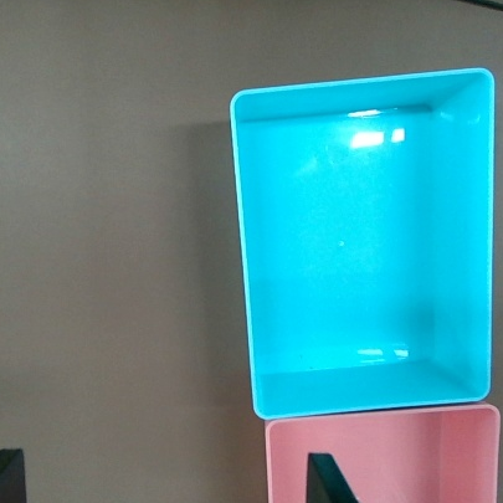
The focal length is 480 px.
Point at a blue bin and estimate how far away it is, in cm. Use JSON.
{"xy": [365, 175], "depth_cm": 54.8}
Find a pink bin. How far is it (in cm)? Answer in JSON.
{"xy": [417, 463], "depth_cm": 60.3}
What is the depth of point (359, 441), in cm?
59.9
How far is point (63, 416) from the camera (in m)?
0.601
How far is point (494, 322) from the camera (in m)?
0.574
